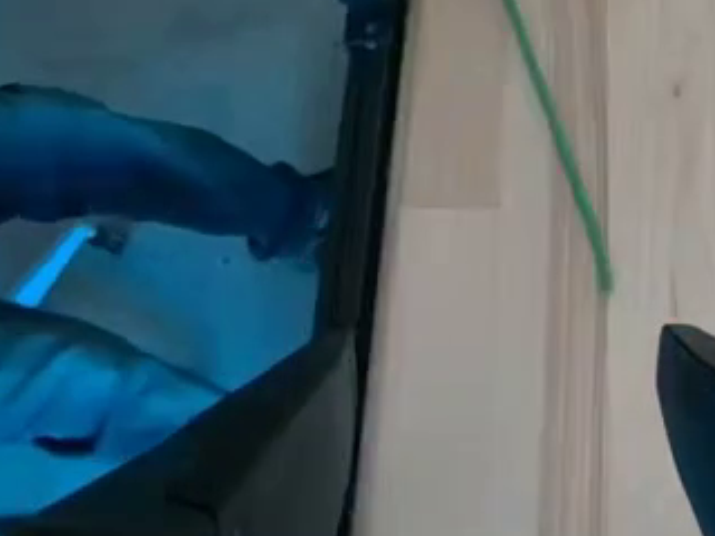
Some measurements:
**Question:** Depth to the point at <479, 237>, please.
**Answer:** roughly 31.0 centimetres

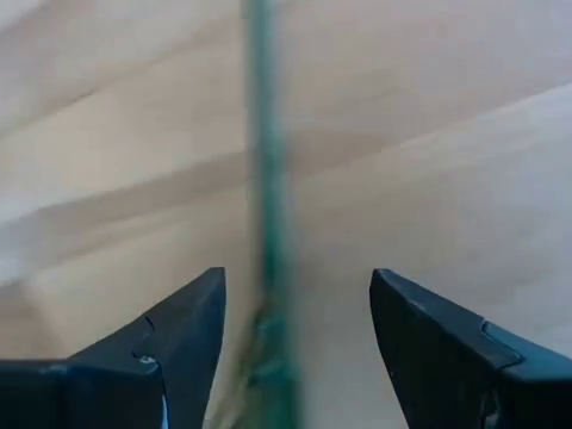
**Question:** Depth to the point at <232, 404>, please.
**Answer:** roughly 13.1 centimetres

